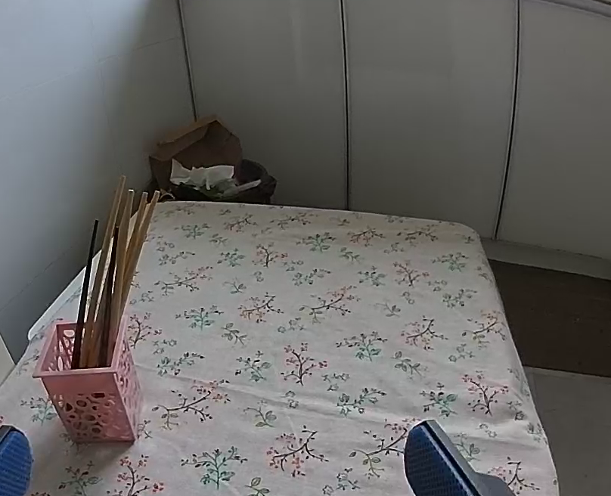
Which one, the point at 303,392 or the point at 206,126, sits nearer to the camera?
the point at 303,392

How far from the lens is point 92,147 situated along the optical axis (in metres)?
0.784

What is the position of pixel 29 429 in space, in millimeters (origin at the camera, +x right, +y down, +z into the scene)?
(-277, 182, 386)

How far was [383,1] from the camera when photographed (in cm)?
92.5

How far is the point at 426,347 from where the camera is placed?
0.508 metres

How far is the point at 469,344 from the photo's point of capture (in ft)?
1.672

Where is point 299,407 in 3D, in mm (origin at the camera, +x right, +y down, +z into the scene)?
(-3, 155, 437)

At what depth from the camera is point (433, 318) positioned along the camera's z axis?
55.0cm

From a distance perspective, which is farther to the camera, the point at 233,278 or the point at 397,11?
the point at 397,11

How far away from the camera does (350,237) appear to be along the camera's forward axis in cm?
70.3

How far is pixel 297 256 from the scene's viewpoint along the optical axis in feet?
2.174

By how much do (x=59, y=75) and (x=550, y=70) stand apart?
100.1 centimetres

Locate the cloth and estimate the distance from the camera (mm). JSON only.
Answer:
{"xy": [341, 330], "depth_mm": 534}

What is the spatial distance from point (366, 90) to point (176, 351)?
78.0 cm

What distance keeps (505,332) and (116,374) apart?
44.1 centimetres

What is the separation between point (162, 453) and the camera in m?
0.383

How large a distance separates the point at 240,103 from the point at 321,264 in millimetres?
641

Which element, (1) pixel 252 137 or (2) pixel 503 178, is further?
(1) pixel 252 137
